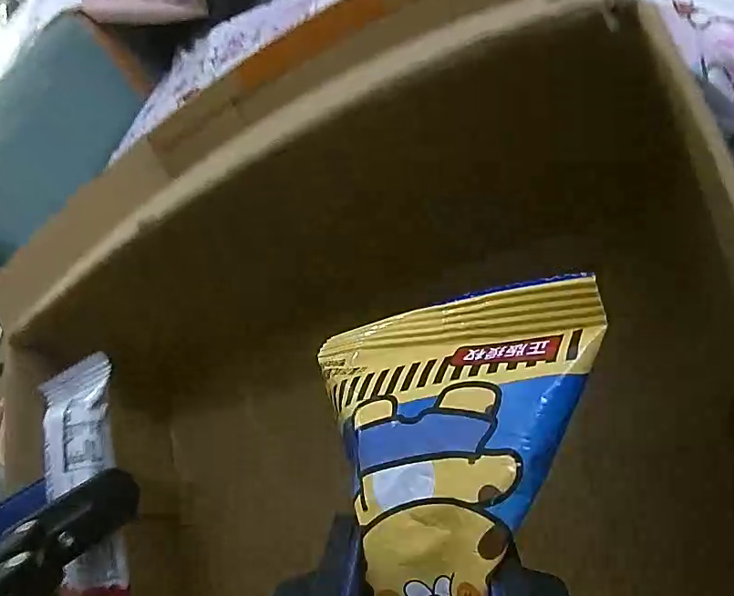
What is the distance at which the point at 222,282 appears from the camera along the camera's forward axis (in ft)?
0.70

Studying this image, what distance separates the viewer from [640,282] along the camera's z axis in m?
0.18

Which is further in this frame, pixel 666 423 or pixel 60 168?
pixel 60 168

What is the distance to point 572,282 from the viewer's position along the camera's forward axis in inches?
4.93

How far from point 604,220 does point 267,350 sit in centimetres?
16.2

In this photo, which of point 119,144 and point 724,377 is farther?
point 119,144

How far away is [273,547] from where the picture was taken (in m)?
0.23

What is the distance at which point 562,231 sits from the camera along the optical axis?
0.20 meters

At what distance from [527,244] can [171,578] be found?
0.24 metres

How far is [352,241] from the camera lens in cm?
19.7

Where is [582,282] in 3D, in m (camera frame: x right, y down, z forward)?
(0.050, -0.005, 0.125)

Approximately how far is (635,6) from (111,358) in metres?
0.26

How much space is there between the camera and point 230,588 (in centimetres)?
24.0

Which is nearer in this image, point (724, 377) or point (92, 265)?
point (724, 377)

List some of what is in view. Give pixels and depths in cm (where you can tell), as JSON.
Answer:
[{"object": "bear", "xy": [442, 439], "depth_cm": 10.6}, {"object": "snack bar", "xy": [81, 420], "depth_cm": 17.5}, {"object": "open cardboard box", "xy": [733, 348]}]

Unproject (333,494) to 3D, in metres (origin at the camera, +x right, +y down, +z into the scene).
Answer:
(-0.015, 0.081, 0.223)

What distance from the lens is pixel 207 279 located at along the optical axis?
208 mm

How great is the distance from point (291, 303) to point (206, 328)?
0.142 feet
